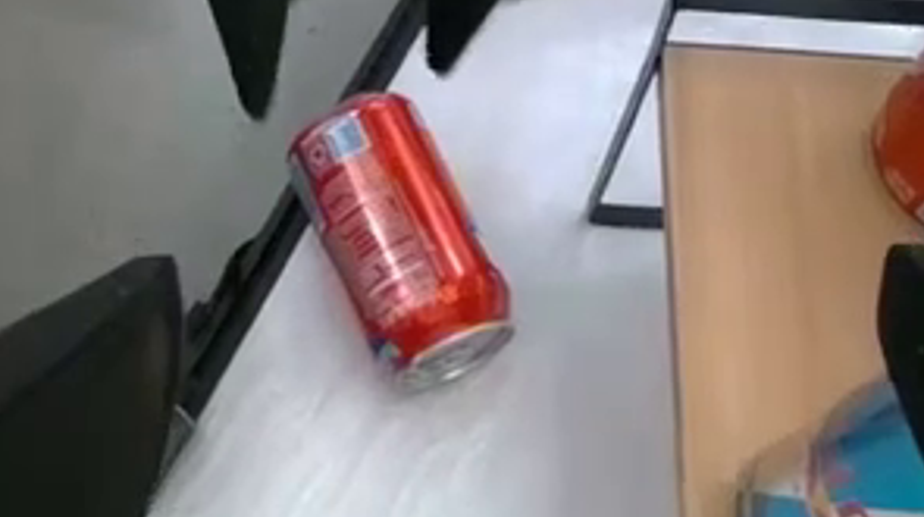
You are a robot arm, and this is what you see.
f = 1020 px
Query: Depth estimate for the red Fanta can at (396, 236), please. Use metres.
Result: 0.418 metres.
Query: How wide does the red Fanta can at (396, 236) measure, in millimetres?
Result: 59 millimetres.
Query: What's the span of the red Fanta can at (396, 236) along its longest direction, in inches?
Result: 4.9 inches.
